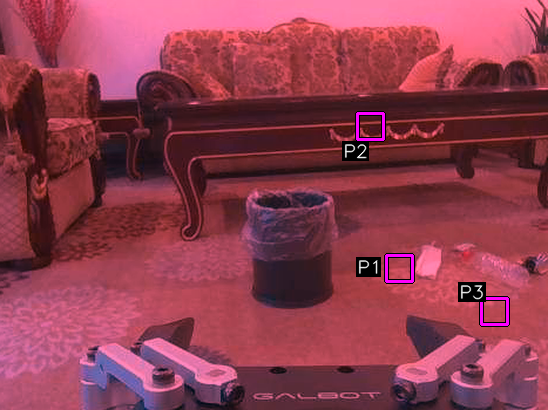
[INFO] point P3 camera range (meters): 1.1
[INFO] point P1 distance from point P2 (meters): 0.6
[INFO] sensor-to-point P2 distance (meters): 1.8
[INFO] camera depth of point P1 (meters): 1.4
